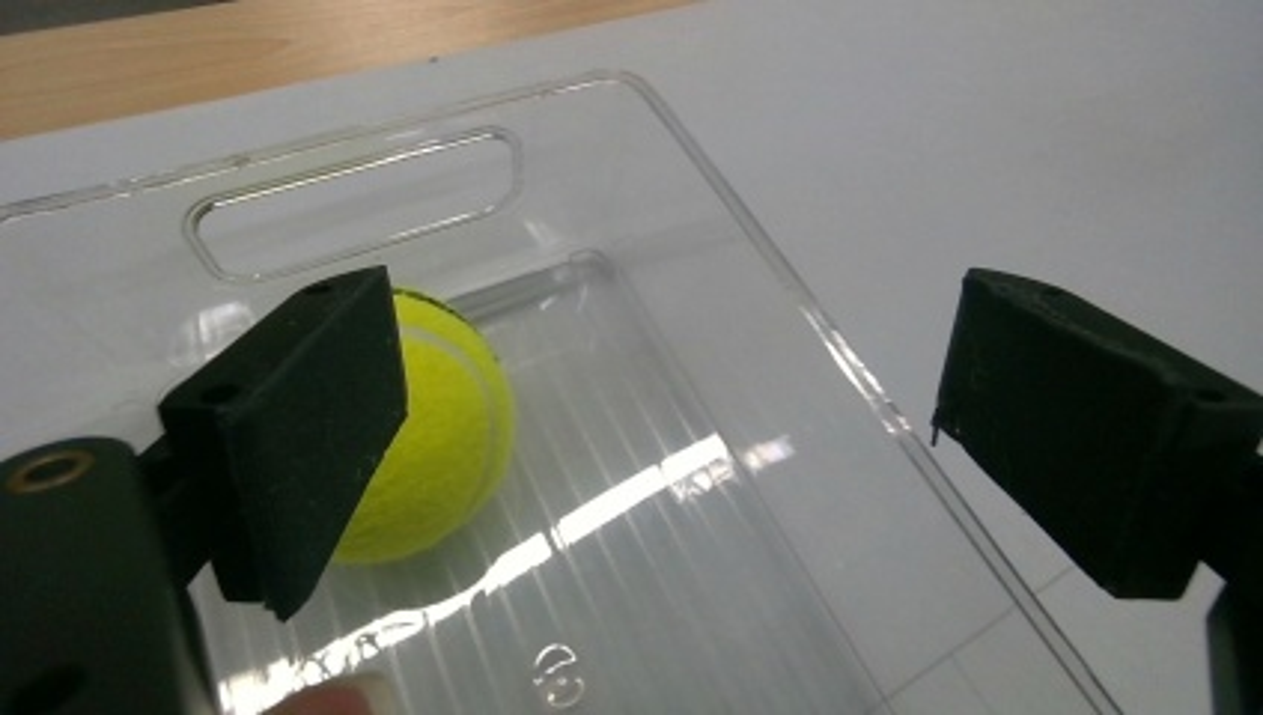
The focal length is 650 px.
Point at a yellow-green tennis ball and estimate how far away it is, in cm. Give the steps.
Location: (433, 448)
Opposite edges: (412, 554), (465, 321)
Apparent size = sqrt((465 - 412)^2 + (554 - 321)^2) = 239 px
Actual size ≈ 5.5 cm
Depth = focal length * actual size / apparent size = 650 * 5.5 / 239 = 15.0 cm
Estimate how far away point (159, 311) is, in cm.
20.5
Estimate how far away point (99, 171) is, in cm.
23.2
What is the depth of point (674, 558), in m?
0.186
